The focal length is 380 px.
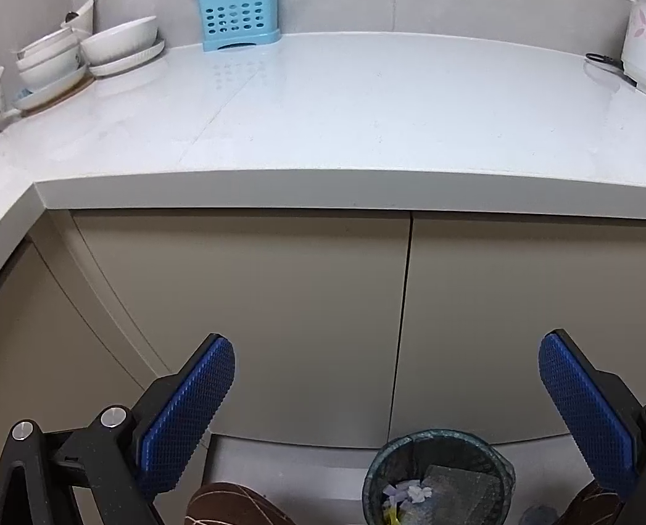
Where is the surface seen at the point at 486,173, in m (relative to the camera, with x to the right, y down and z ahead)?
(0.124, -0.068, 0.265)

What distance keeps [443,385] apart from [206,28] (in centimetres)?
77.0

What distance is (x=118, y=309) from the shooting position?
50.3cm

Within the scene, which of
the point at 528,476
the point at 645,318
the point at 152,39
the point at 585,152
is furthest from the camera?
the point at 528,476

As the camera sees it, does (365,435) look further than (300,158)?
Yes

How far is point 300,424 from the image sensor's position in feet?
2.369

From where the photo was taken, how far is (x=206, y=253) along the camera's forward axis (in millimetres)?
391

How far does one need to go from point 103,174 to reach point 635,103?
2.343ft

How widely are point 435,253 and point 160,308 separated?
0.360 m

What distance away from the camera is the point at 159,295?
460 mm

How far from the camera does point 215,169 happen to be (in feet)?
0.970

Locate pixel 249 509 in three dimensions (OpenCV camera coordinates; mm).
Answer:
(-98, 290, 374)

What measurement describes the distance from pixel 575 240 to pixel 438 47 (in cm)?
42.8

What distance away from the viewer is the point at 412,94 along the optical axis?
15.23 inches

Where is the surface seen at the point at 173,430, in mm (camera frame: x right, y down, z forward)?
(-37, 40, 80)

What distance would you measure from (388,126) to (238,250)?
191 mm

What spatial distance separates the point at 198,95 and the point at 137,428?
0.457 m

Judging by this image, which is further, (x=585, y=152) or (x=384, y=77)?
(x=384, y=77)

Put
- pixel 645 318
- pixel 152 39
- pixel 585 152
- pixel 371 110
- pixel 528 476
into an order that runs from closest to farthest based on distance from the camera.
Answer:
pixel 585 152
pixel 371 110
pixel 645 318
pixel 152 39
pixel 528 476

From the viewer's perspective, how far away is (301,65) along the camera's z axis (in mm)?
493

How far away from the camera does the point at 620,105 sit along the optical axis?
0.381 metres

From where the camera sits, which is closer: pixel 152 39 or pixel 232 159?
pixel 232 159

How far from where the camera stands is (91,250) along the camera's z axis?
0.418m
